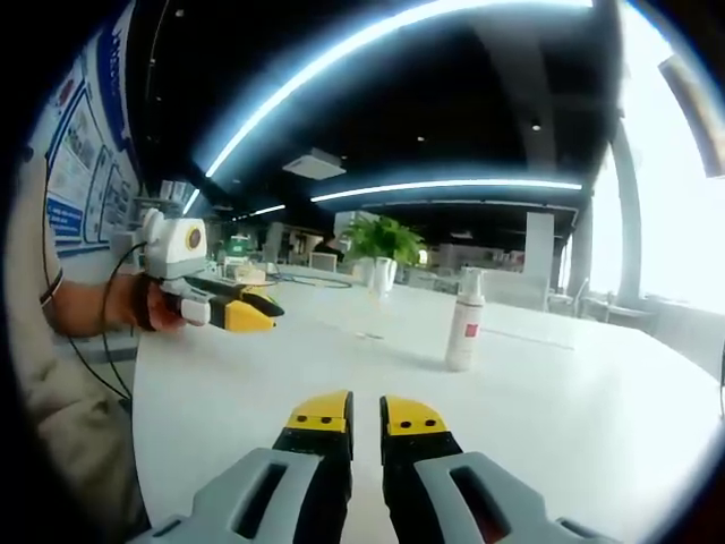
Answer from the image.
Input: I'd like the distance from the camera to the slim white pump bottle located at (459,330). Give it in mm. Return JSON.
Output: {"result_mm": 261}
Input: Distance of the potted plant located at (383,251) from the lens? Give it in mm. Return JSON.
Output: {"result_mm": 947}
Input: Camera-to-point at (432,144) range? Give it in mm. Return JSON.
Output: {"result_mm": 2777}
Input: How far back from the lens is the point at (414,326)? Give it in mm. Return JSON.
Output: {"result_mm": 468}
